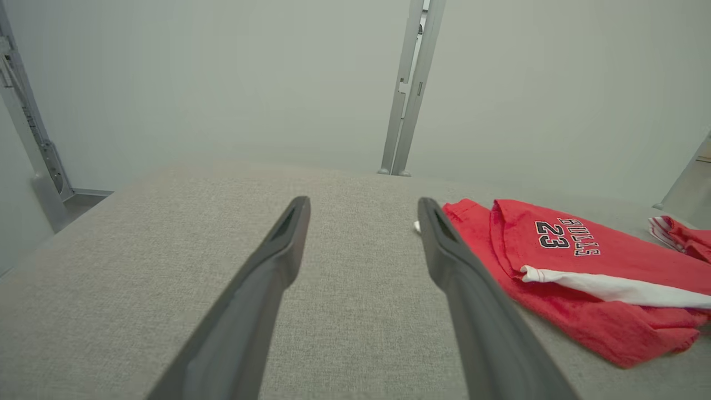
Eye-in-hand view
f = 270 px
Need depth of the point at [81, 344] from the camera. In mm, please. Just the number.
192
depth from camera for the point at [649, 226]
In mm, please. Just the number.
429
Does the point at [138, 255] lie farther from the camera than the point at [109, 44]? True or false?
False
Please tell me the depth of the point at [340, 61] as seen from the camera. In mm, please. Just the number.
688
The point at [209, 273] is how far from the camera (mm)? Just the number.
258
